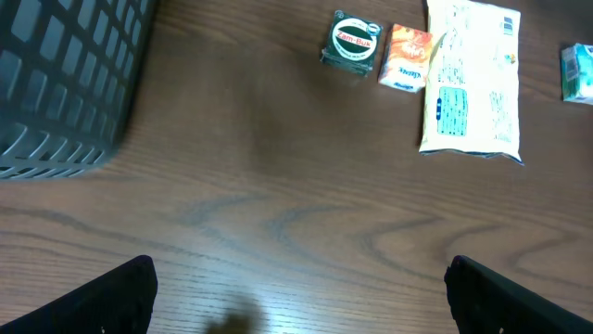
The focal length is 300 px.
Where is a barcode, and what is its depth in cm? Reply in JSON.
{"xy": [507, 24], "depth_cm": 37.7}
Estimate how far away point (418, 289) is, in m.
0.357
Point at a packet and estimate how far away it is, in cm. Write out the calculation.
Location: (473, 83)
Endpoints: (427, 78), (518, 83)
Size in pixels = √((518 − 427)² + (83 − 78)²) = 91 px
Real size ≈ 11.7 cm
Depth = focal length × real size ÷ size in pixels = 300 × 11.7 ÷ 91 = 38.6 cm
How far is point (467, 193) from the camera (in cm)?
38.0
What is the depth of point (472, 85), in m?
0.362
